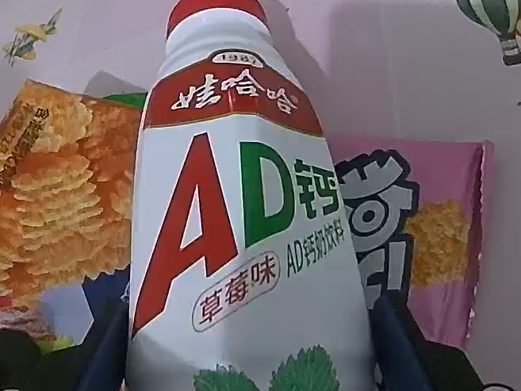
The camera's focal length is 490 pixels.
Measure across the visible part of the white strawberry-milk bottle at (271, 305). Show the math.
Actual size ≈ 5.2 cm
Opposite edges: (130, 307), (364, 304)
Apparent size = √((364 − 130)² + (307 − 304)²) = 234 px
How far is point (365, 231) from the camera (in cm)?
14.3
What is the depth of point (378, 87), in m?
0.176
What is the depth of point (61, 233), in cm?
17.2
